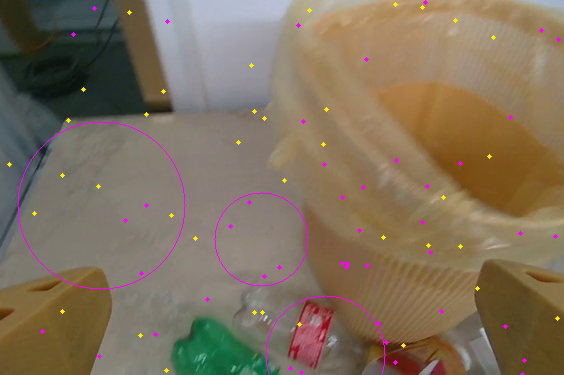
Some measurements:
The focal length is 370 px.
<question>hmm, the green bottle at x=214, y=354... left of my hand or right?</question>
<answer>Left</answer>
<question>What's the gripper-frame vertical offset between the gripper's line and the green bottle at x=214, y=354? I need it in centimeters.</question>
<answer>Down by 27.9 cm</answer>
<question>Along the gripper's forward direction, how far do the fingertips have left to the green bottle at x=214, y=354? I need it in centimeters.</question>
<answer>16.9 cm</answer>
